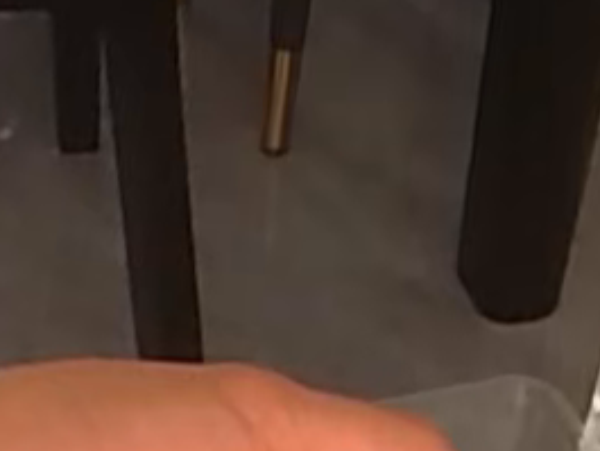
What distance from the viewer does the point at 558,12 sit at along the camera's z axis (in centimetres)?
120.3

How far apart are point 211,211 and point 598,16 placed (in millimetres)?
354

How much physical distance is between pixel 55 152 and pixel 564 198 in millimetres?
414

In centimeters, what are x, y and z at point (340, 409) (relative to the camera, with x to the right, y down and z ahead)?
(0.8, 3.5, 29.8)

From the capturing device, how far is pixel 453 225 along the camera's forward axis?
4.242 feet

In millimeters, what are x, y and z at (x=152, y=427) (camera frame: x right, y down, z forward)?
(-26, 35, 274)

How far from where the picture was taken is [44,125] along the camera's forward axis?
1.27m

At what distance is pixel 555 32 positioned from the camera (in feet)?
4.00

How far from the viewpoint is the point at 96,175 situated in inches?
50.21

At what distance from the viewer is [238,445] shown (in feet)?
0.93

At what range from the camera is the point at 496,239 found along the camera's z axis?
1.23 meters

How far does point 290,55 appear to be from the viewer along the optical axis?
1.22 metres

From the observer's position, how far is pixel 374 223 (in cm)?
127.9

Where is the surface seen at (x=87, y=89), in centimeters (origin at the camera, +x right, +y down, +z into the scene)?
(-16.5, -10.5, 119.9)
